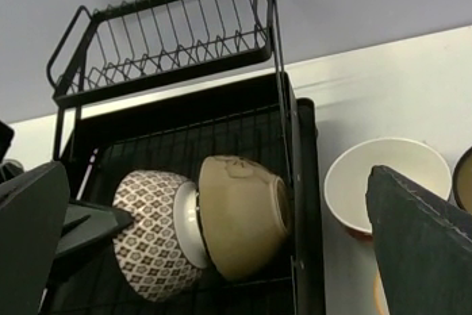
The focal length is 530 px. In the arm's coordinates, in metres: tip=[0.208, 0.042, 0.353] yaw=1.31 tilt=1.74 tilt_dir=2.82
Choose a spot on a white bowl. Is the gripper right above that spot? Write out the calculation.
White bowl: at (409, 157)
Where the gripper would land: below the picture
Offset right in the picture ≈ 0.072 m
Offset up in the picture ≈ 0.273 m
Picture right, in the arm's axes = (cos(yaw), sin(yaw)) = (cos(1.31), sin(1.31)) = (0.258, 0.966)
Picture up, in the arm's axes = (-sin(yaw), cos(yaw)) = (-0.966, 0.258)
Move = offset right · picture right + offset up · picture up = 0.072 · (0.258, 0.966) + 0.273 · (-0.966, 0.258) = (-0.245, 0.140) m
Goal = tip + move = (0.208, 0.042) + (-0.245, 0.140) = (-0.037, 0.182) m
Distance to move = √((-0.245)² + 0.140²) = 0.282 m
Lined up (within 0.02 m)? 0.282 ≥ 0.02, so no
